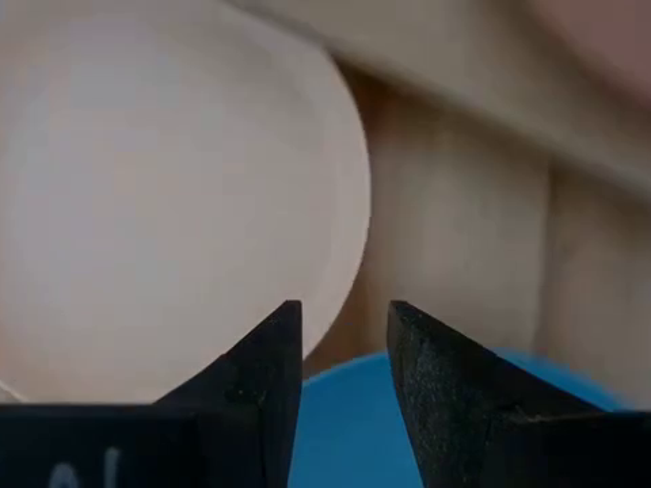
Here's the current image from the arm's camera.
What's the camera's distance to point (186, 166)?
Answer: ~0.18 meters
What is the distance between the camera and point (457, 171)?
Answer: ~0.18 meters
I'd like to know the distance between point (423, 438) and point (437, 248).
Answer: ~0.11 meters
Estimate how far from the lens point (143, 134) is.
Answer: ~0.18 meters
Work out how much farther point (437, 248) lies from the camera than point (423, 438) does.
Answer: ~0.10 meters
